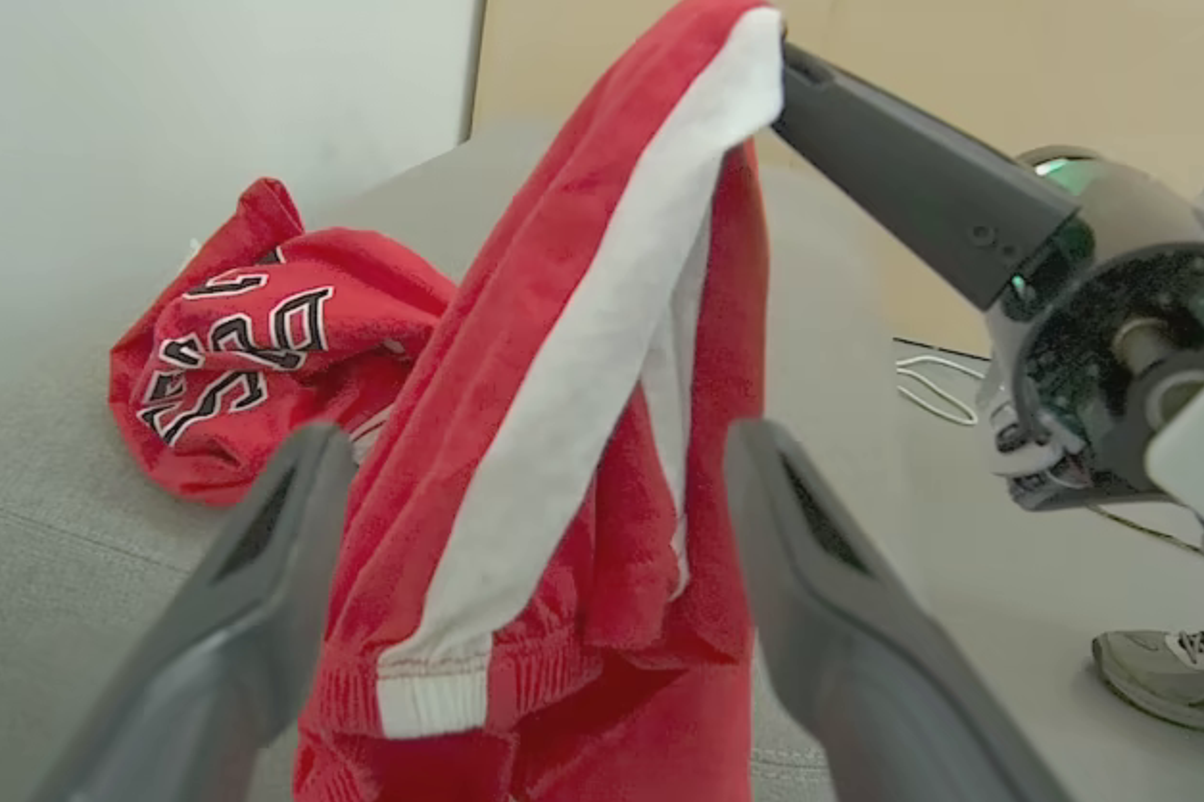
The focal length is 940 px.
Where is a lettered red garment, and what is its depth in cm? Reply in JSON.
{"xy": [277, 340], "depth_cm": 41.6}
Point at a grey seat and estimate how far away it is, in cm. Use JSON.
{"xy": [29, 551], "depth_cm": 44.0}
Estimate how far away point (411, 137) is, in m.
1.537
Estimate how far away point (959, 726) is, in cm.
6.8
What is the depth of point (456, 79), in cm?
163.9
